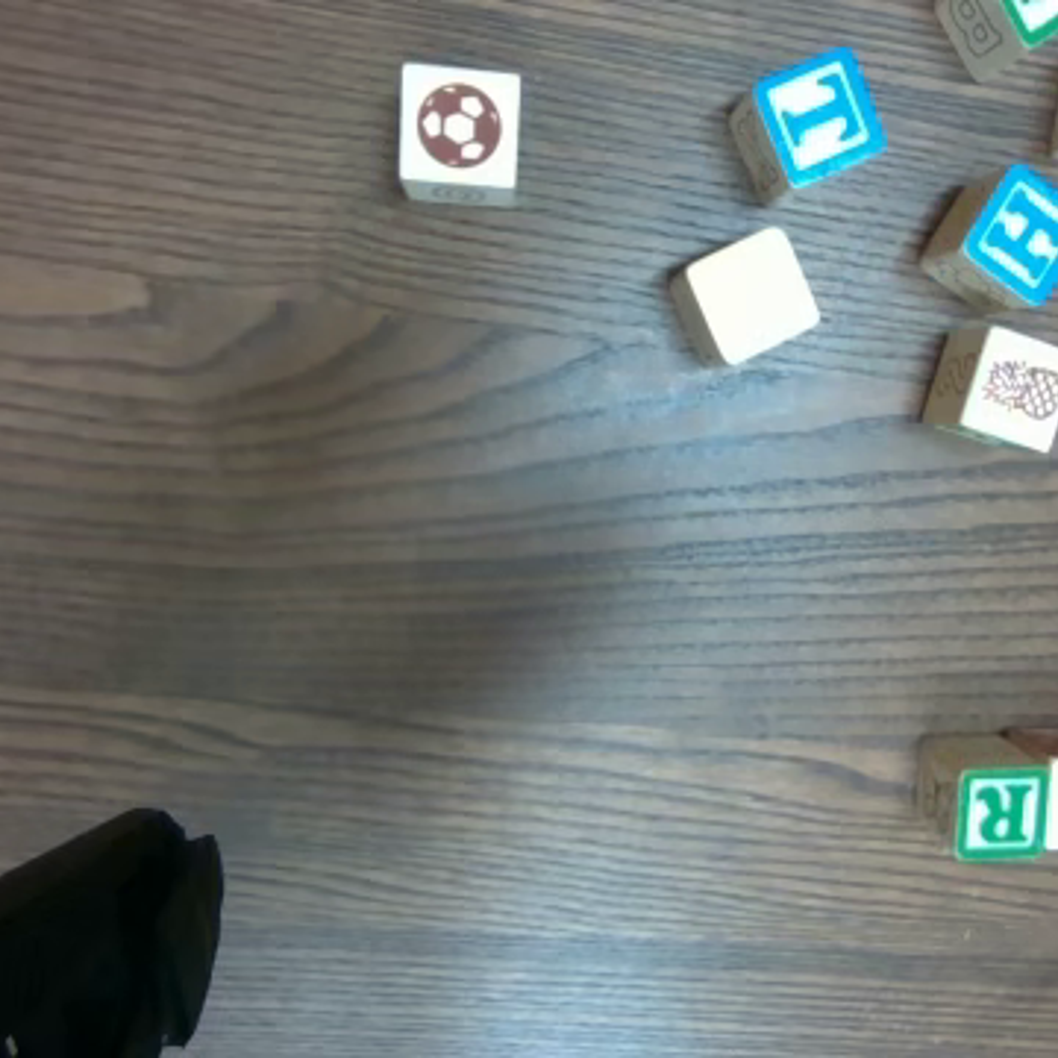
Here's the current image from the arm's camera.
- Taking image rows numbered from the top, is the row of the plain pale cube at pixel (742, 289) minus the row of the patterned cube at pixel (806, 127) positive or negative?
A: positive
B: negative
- A: positive
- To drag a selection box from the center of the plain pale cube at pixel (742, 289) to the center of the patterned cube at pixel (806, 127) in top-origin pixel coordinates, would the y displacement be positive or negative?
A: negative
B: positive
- A: negative
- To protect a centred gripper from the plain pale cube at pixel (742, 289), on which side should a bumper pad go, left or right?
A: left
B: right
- B: right
